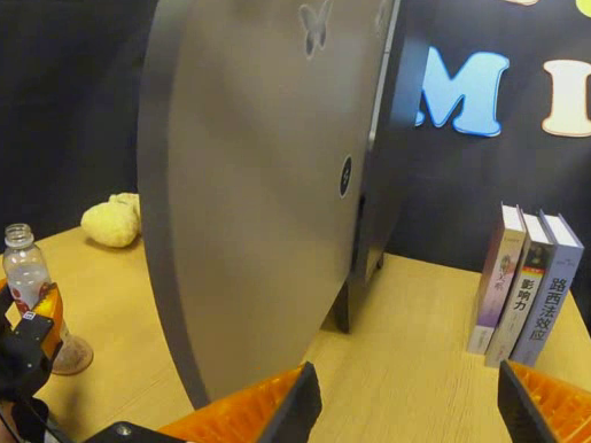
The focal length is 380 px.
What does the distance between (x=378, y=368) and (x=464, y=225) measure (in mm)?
560

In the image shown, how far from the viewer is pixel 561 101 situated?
2.440 feet

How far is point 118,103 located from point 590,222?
4.639 ft

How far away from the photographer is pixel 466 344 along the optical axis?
1.584 feet

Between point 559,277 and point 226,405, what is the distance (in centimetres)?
39.3

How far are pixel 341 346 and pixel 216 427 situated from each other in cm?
42.5

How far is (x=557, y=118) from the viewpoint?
0.752 metres

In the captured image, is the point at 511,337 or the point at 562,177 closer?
the point at 511,337

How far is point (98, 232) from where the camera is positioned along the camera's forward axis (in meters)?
0.680

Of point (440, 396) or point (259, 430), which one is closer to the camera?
point (259, 430)

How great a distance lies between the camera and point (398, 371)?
17.35 inches

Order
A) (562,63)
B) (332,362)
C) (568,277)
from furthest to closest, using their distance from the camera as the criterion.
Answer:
(562,63), (332,362), (568,277)

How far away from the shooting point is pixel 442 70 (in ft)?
2.778

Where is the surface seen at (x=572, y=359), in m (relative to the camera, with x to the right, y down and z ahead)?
(0.411, 0.263, 0.422)

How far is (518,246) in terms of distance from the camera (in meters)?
0.378

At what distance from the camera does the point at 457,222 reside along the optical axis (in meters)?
0.860

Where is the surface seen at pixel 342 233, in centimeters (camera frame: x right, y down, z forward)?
(5.1, 1.5, 40.2)
